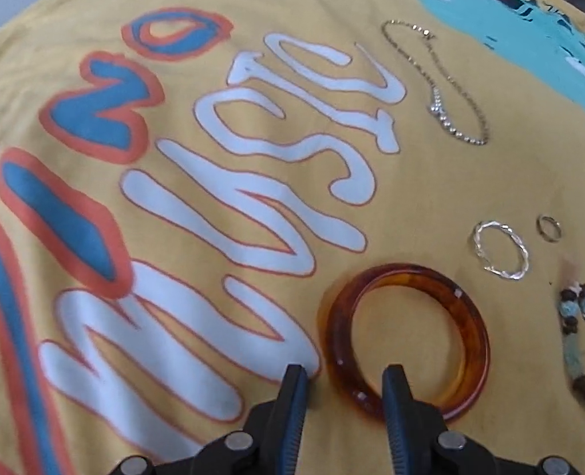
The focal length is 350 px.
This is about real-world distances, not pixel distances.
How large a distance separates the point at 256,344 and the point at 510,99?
289 mm

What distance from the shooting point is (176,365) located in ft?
0.383

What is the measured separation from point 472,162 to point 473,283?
0.090m

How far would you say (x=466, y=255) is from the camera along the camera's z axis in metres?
0.166

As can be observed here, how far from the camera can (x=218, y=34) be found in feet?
0.781

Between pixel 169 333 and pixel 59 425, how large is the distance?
0.061m

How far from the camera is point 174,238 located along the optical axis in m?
0.143

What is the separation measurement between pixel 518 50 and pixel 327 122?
0.317 meters

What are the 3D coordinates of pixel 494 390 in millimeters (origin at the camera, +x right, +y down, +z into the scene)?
(91, 68, 129)

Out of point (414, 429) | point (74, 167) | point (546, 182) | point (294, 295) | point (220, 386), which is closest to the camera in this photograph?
point (414, 429)

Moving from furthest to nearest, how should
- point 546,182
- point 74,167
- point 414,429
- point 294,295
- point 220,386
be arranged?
point 546,182 > point 74,167 > point 294,295 > point 220,386 > point 414,429

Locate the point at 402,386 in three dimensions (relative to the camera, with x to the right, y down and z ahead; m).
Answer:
(0.033, 0.045, 0.097)

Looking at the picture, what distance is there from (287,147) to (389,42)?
0.554 feet

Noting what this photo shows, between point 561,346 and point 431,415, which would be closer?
point 431,415

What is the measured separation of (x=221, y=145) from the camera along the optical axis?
17.6 centimetres

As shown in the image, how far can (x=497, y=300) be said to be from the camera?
0.154 metres

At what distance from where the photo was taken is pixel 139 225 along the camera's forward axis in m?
0.143

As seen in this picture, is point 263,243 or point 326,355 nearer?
point 326,355

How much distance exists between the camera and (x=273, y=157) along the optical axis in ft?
0.578

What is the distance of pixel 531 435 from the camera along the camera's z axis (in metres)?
0.117

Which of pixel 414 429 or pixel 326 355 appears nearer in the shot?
pixel 414 429

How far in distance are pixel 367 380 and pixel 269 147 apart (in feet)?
0.402

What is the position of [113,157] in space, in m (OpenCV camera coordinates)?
(-0.094, -0.044, 0.164)
